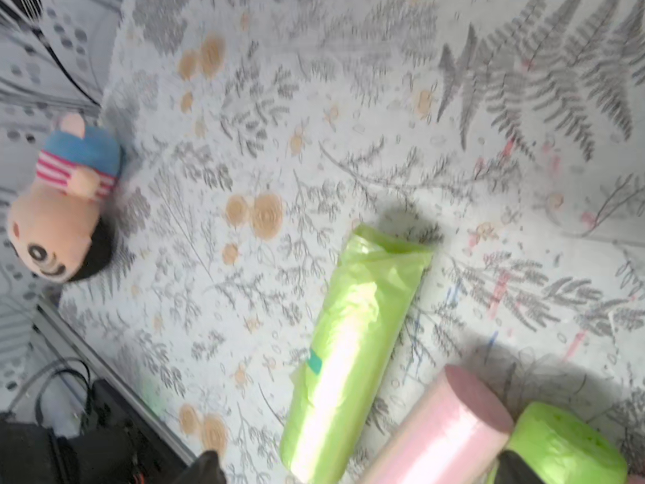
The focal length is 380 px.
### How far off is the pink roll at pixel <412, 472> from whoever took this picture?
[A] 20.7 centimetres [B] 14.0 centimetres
A

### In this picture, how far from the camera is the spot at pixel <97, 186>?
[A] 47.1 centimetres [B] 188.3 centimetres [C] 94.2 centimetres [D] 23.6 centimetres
A

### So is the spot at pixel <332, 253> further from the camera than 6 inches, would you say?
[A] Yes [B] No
A

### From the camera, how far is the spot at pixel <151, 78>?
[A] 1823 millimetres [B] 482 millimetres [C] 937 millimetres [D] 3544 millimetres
B

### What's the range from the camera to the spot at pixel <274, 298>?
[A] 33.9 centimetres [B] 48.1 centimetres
A

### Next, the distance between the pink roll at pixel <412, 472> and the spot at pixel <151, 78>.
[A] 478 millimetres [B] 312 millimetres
A

